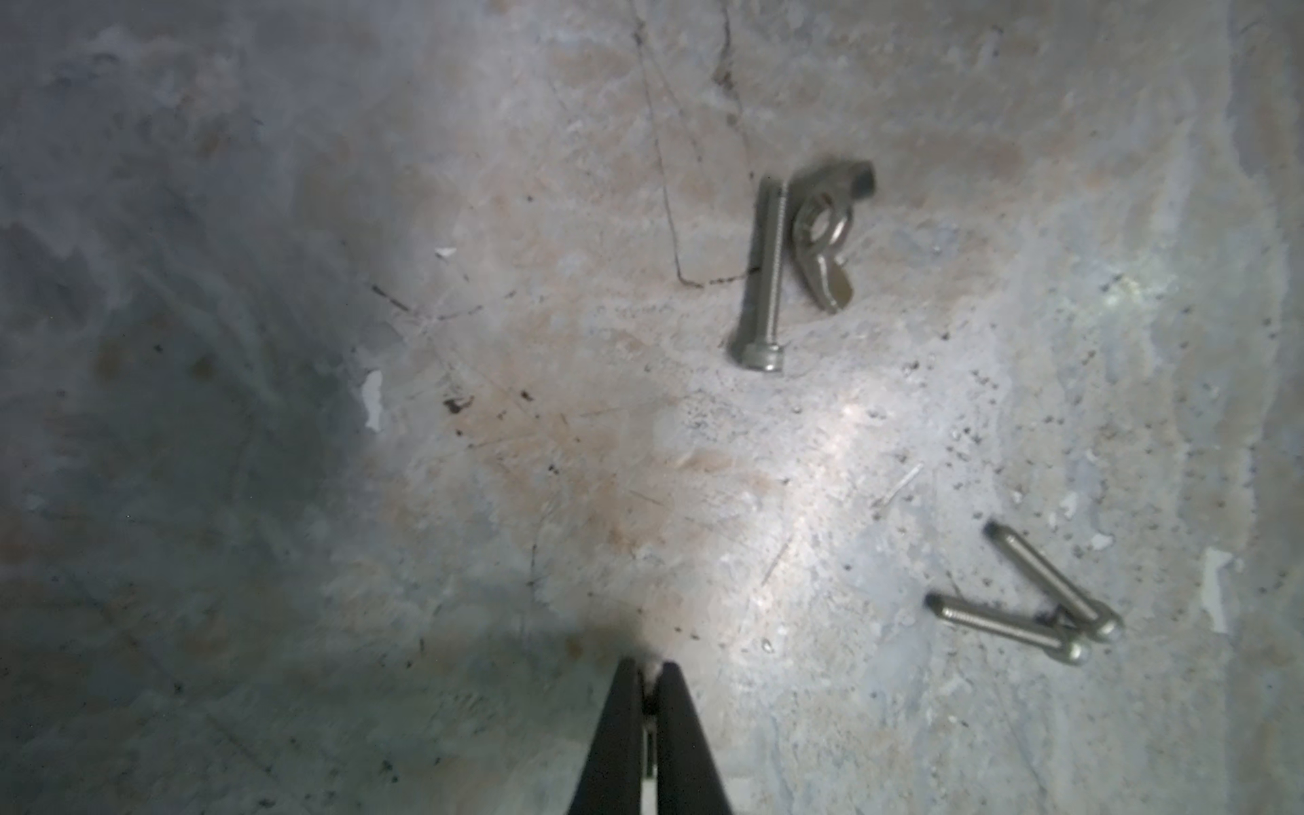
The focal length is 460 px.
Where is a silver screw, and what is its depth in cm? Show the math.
Pixel: (1093, 615)
Edge pixels: (984, 529), (1118, 637)
Span in pixels = √((1118 − 984)² + (637 − 529)²) = 172 px
Actual span ≈ 4.1 cm
Distance from the camera = focal length × actual span / span in pixels = 460 × 4.1 / 172 = 11.0 cm
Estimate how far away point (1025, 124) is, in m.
0.10
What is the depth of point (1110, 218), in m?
0.10
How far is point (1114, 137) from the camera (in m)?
0.10
